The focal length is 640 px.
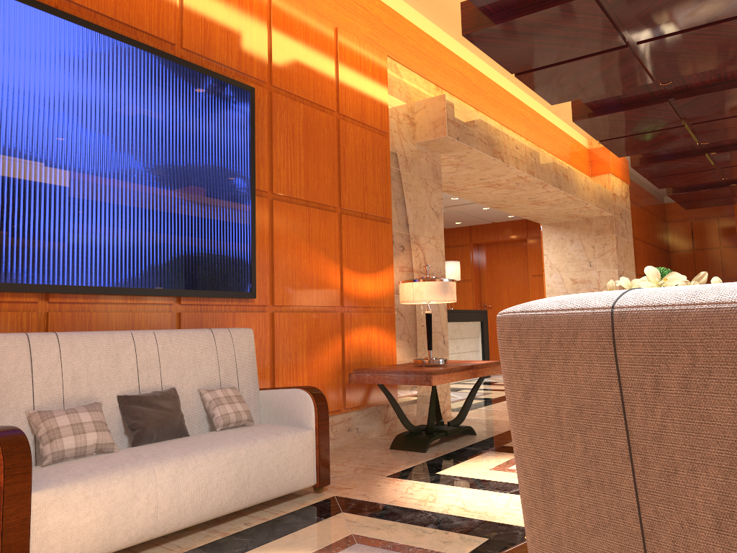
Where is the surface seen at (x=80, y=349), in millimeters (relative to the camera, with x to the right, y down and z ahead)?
(-1344, 461, 2982)

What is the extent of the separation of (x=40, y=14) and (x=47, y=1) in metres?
0.14

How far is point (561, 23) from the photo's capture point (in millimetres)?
5082

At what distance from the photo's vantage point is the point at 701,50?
18.6 ft

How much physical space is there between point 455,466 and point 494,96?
209 inches

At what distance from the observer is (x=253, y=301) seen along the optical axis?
429cm

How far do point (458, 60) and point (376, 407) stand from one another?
4129 millimetres

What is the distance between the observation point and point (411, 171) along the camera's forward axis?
626 cm

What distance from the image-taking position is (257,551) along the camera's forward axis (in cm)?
268

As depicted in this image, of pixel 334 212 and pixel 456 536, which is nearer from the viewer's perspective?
pixel 456 536

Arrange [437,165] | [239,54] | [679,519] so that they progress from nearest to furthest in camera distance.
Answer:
[679,519] → [239,54] → [437,165]

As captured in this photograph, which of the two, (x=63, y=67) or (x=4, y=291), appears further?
(x=63, y=67)

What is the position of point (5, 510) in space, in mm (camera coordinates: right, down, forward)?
(-1259, 898, 2212)

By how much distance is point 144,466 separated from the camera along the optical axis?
2.70 metres

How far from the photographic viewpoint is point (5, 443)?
7.43 ft

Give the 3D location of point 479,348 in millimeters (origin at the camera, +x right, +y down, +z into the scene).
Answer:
(1877, 1639, 10762)

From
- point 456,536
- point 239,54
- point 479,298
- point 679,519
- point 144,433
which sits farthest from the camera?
point 479,298

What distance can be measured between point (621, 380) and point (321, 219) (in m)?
4.28

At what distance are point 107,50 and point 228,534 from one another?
2581 mm

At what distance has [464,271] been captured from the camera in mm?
14223

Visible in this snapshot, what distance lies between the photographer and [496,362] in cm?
536

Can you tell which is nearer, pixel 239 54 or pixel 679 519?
pixel 679 519

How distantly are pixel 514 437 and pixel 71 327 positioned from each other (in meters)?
2.89
